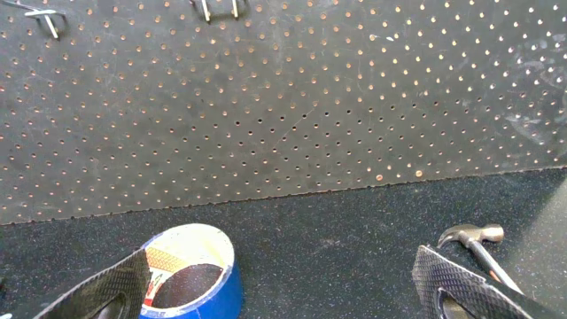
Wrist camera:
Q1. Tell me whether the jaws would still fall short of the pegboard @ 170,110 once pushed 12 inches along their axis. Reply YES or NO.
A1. NO

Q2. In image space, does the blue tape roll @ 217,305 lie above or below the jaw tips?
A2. below

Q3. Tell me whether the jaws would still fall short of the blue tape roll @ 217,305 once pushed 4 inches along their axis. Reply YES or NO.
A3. NO

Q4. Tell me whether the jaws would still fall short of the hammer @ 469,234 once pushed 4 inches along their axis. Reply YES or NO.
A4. YES

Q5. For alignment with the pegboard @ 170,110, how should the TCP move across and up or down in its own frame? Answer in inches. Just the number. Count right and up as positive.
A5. -5.1, -1.1

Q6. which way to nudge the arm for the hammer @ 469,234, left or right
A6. right

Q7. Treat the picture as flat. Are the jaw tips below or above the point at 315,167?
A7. below

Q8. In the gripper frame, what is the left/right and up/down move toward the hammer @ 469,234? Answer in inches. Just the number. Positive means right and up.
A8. 7.0, -4.6

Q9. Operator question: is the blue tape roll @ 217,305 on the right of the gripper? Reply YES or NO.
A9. NO

